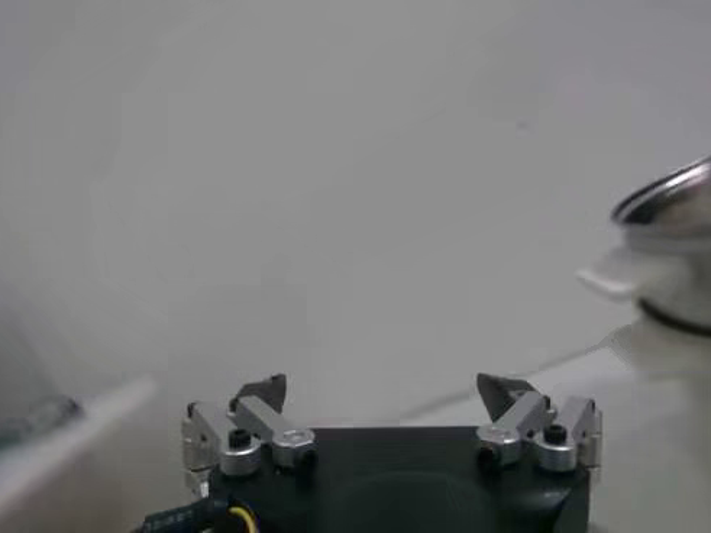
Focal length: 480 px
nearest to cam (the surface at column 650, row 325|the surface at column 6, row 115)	surface at column 650, row 325
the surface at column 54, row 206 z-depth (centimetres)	70.9
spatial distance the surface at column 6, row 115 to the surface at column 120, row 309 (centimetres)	32.6
